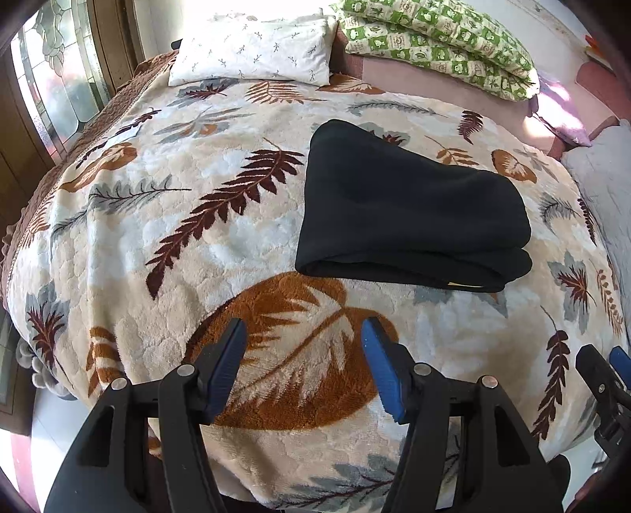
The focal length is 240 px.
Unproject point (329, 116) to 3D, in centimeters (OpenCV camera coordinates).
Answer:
(4.2, -22.8, 34.3)

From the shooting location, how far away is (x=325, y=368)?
139 mm

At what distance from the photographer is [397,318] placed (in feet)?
0.52

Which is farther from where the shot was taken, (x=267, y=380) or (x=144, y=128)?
(x=144, y=128)

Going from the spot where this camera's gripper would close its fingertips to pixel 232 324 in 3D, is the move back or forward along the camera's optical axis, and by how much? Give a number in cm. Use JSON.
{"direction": "back", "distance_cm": 2.7}

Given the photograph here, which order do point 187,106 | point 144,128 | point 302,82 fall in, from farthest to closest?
1. point 302,82
2. point 187,106
3. point 144,128

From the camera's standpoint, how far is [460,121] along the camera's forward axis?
39.8 cm

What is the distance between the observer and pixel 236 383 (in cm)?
13.1

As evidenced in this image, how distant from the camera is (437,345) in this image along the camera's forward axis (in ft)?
0.49

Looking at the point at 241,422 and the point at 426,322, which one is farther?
the point at 426,322

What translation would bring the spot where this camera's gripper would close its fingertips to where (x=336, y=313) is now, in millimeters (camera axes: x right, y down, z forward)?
(23, 2, 29)

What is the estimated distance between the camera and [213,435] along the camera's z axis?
0.11 m

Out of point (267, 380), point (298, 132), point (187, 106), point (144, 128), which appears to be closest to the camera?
point (267, 380)

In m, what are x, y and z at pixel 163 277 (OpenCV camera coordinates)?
(-0.108, 0.015, 0.165)

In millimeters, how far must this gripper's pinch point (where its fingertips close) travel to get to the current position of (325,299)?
38

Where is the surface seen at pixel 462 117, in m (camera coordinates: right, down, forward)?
(0.382, -0.337, 0.418)

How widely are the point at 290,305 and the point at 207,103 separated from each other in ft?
1.45

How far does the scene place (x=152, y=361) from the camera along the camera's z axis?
13.1cm

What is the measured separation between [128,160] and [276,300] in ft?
1.03

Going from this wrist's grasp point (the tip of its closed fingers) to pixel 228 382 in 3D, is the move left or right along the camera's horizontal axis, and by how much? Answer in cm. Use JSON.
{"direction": "left", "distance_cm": 2.8}

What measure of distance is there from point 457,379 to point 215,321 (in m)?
0.18

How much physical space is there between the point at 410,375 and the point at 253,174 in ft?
0.75

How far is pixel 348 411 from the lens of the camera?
12.6cm

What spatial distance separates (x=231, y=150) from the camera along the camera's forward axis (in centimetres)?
25.8

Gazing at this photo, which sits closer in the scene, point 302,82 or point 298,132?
point 298,132

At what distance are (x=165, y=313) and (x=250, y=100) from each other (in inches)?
15.96

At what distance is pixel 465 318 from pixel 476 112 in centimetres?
58.7
